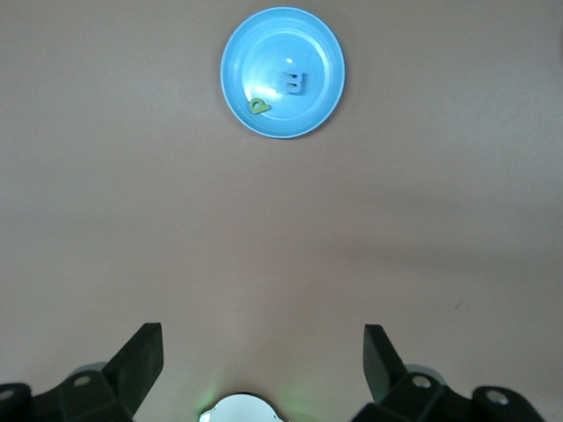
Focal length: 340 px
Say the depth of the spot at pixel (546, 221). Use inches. 23.2 inches
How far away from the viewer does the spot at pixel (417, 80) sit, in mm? 555 millimeters
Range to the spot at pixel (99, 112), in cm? 60.1 centimeters
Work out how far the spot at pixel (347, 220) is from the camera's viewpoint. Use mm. 612 millimeters
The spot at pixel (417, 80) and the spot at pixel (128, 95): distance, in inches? 19.3 inches
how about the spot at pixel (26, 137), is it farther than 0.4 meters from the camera yes
